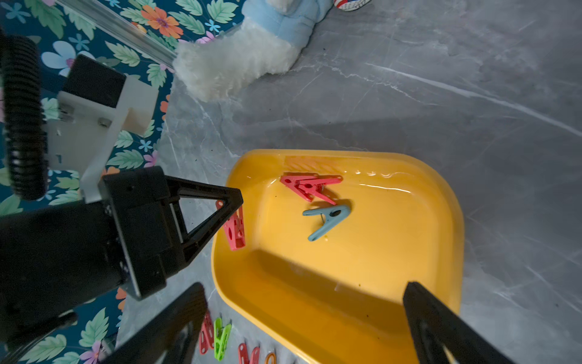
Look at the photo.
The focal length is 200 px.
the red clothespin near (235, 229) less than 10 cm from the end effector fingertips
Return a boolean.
False
